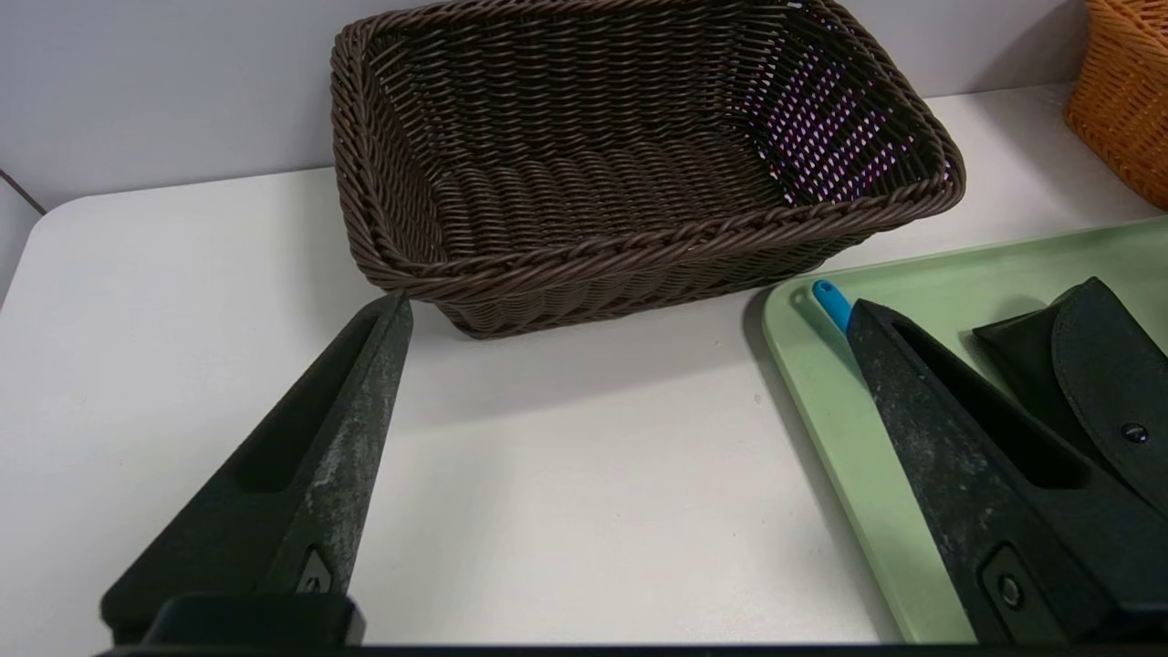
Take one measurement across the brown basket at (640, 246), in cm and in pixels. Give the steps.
True size ≈ 30.0 cm
Edges: (339, 193), (917, 94)
Size in pixels = sqrt((917 - 339)^2 + (193 - 94)^2) = 586 px
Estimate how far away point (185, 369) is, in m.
0.323
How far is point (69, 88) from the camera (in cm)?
33.3
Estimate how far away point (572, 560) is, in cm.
27.4
